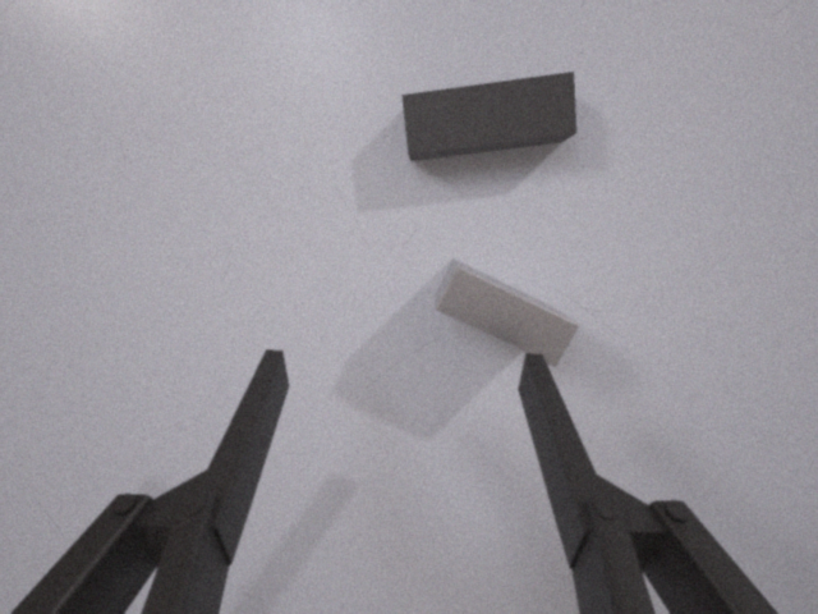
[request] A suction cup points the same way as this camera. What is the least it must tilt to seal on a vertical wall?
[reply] 79°
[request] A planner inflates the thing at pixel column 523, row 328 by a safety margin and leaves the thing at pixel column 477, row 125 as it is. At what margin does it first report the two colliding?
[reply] 4.4 centimeters
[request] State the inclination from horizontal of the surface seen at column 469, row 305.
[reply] 0°
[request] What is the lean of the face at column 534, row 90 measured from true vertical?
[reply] 90°
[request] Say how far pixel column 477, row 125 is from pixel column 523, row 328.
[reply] 8.0 centimeters
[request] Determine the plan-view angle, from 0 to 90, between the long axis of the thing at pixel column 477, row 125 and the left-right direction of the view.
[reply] 6°
